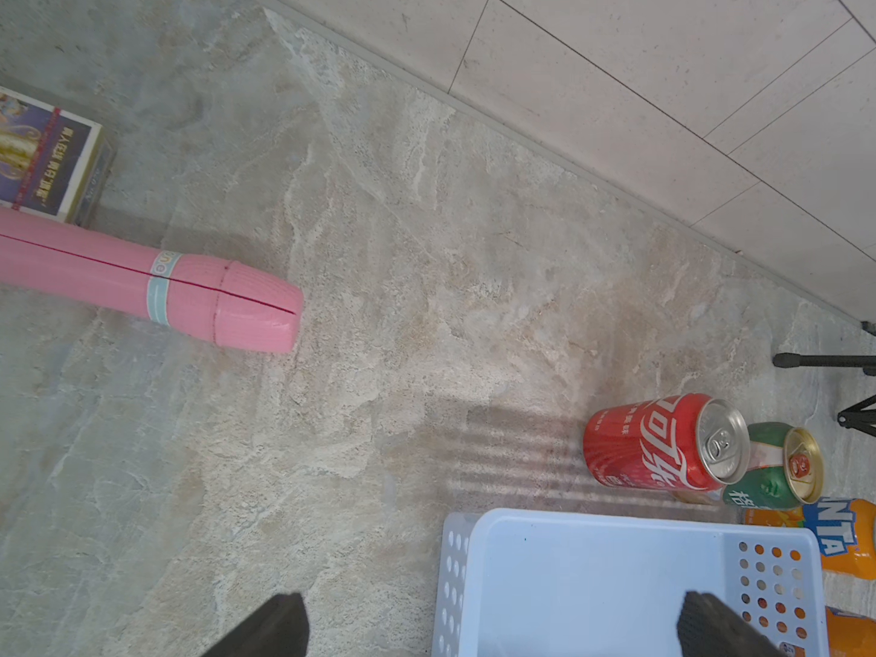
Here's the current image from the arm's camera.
fingertips—the basket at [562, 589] distance, in mm? No need to be exact.
248 mm
How far forward is the red can at [675, 443], measured from the fingertips along where the gripper points, in mm? No need to be exact.
154 mm
How far forward until the jaws are level with the bright green can at [779, 483], in mm? No need to be exact.
166 mm
How far past the fingertips, in the pointing direction, is the pink roll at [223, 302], in mm? No need to be exact.
140 mm
What's the sideways correction so the jaws line up with the pink roll, in mm? No need to be exact.
140 mm left
